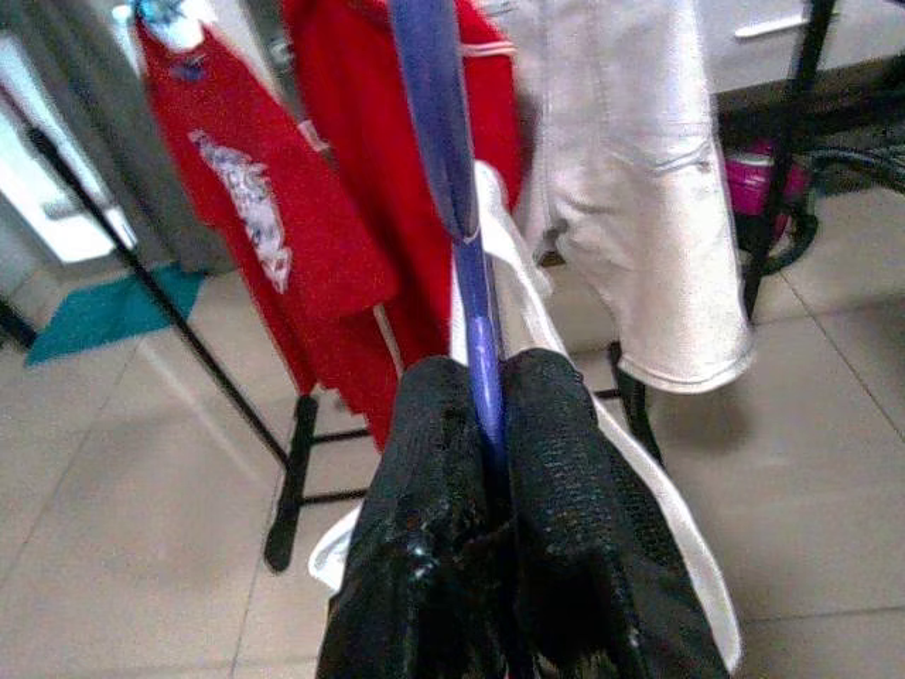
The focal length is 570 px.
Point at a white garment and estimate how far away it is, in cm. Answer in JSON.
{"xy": [624, 191], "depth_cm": 53.5}
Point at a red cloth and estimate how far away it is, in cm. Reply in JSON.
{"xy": [228, 152], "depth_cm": 61.1}
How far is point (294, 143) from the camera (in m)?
0.50
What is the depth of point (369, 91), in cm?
58.4
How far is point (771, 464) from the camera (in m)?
0.88
